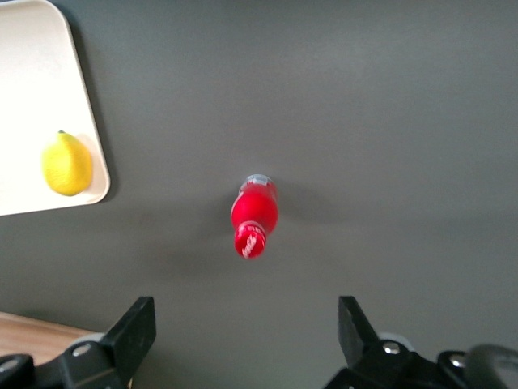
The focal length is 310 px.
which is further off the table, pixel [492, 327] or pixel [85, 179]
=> Pixel [85, 179].
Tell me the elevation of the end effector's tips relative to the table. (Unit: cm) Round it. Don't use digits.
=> Twenty-eight centimetres.
